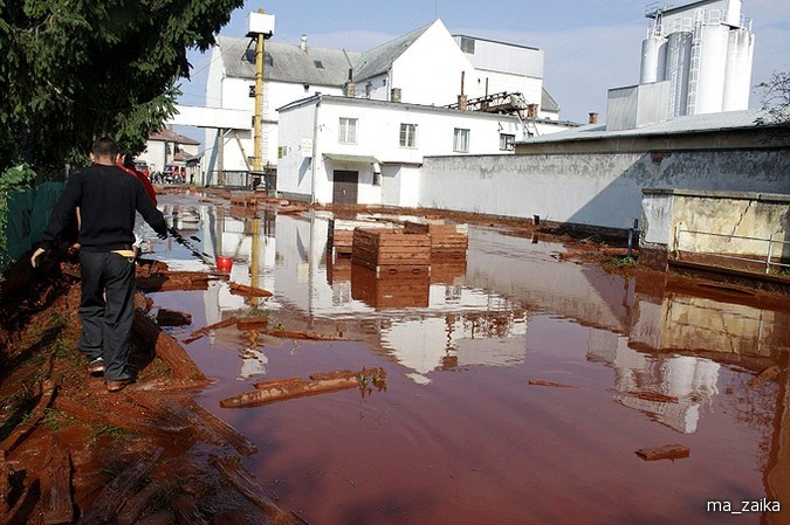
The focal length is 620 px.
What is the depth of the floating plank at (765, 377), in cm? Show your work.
Edge pixels: (748, 384), (780, 368)
Real size ~ 39.6 cm
Size in pixels = sqrt((780 - 748)**2 + (384 - 368)**2) = 36 px
Depth = focal length * real size / size in pixels = 620 * 39.6 / 36 = 682.0 cm
